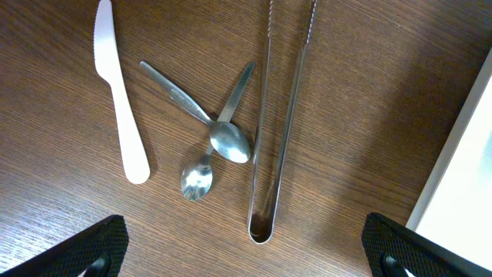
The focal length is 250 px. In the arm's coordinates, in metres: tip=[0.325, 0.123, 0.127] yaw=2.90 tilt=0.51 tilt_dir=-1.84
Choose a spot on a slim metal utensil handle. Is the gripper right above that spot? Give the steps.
Slim metal utensil handle: pixel (260, 238)
Spot straight below the gripper: (243, 183)
Offset right in the picture ≈ 0.017 m
Offset up in the picture ≈ -0.051 m
Picture right, in the arm's axes = (cos(yaw), sin(yaw)) = (cos(2.90), sin(2.90)) = (-0.971, 0.239)
Picture up, in the arm's axes = (-sin(yaw), cos(yaw)) = (-0.239, -0.971)
Move = offset right · picture right + offset up · picture up = 0.017 · (-0.971, 0.239) + (-0.051) · (-0.239, -0.971) = (-0.004, 0.054) m
Goal = tip + move = (0.325, 0.123) + (-0.004, 0.054) = (0.321, 0.177) m
Distance to move = √((-0.004)² + 0.054²) = 0.054 m
Lined up (within 0.02 m)? 0.054 ≥ 0.02, so no
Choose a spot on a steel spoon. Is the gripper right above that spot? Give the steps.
Steel spoon: pixel (227, 138)
Spot straight below the gripper: (243, 183)
Offset right in the picture ≈ -0.014 m
Offset up in the picture ≈ 0.040 m
Picture right, in the arm's axes = (cos(yaw), sin(yaw)) = (cos(2.90), sin(2.90)) = (-0.971, 0.239)
Picture up, in the arm's axes = (-sin(yaw), cos(yaw)) = (-0.239, -0.971)
Move = offset right · picture right + offset up · picture up = -0.014 · (-0.971, 0.239) + 0.040 · (-0.239, -0.971) = (0.004, -0.042) m
Goal = tip + move = (0.325, 0.123) + (0.004, -0.042) = (0.329, 0.081) m
Distance to move = √(0.004² + (-0.042)²) = 0.042 m
Lined up (within 0.02 m)? 0.042 ≥ 0.02, so no
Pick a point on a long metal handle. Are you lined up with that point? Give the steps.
Long metal handle: pixel (178, 95)
Spot straight below the gripper: (243, 183)
Offset right in the picture ≈ -0.060 m
Offset up in the picture ≈ 0.081 m
Picture right, in the arm's axes = (cos(yaw), sin(yaw)) = (cos(2.90), sin(2.90)) = (-0.971, 0.239)
Picture up, in the arm's axes = (-sin(yaw), cos(yaw)) = (-0.239, -0.971)
Move = offset right · picture right + offset up · picture up = -0.060 · (-0.971, 0.239) + 0.081 · (-0.239, -0.971) = (0.039, -0.093) m
Goal = tip + move = (0.325, 0.123) + (0.039, -0.093) = (0.364, 0.030) m
Distance to move = √(0.039² + (-0.093)²) = 0.101 m
Lined up (within 0.02 m)? 0.101 ≥ 0.02, so no
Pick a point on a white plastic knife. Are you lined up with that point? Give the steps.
White plastic knife: pixel (135, 162)
Spot straight below the gripper: (243, 183)
Offset right in the picture ≈ -0.097 m
Offset up in the picture ≈ 0.018 m
Picture right, in the arm's axes = (cos(yaw), sin(yaw)) = (cos(2.90), sin(2.90)) = (-0.971, 0.239)
Picture up, in the arm's axes = (-sin(yaw), cos(yaw)) = (-0.239, -0.971)
Move = offset right · picture right + offset up · picture up = -0.097 · (-0.971, 0.239) + 0.018 · (-0.239, -0.971) = (0.090, -0.041) m
Goal = tip + move = (0.325, 0.123) + (0.090, -0.041) = (0.415, 0.082) m
Distance to move = √(0.090² + (-0.041)²) = 0.099 m
Lined up (within 0.02 m)? 0.099 ≥ 0.02, so no
